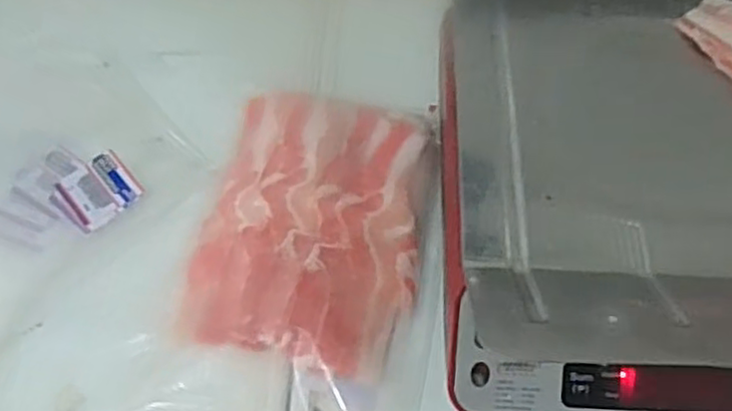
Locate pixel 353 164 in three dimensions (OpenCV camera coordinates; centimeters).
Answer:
(-0.9, -3.1, 52.4)

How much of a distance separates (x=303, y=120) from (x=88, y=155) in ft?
0.566

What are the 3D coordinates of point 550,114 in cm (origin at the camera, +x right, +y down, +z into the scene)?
(12.7, -6.3, 47.3)

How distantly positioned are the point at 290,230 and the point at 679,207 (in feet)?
0.852

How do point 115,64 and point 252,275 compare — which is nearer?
point 252,275

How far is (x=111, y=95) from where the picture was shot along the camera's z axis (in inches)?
22.84

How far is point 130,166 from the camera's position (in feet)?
1.770

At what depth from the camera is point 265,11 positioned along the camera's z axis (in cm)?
61.9

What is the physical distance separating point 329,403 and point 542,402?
0.134 metres

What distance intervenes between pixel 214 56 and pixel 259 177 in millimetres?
141

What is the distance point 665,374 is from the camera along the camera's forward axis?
0.413 m

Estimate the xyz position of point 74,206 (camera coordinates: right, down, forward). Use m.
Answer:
(-0.219, 0.001, 0.517)

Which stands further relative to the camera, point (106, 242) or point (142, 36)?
point (142, 36)

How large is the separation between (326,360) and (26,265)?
8.97 inches

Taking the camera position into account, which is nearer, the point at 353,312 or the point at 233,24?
the point at 353,312

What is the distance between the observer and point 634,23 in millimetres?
508

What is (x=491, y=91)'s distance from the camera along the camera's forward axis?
1.524 ft

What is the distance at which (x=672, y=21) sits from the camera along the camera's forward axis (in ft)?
1.654

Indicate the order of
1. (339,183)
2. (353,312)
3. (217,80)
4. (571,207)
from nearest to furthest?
(571,207) < (353,312) < (339,183) < (217,80)

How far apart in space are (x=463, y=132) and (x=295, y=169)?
135 mm

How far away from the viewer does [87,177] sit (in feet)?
1.749

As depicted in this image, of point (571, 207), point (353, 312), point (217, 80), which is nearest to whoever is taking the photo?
point (571, 207)

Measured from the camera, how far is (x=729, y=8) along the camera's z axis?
50.3 centimetres
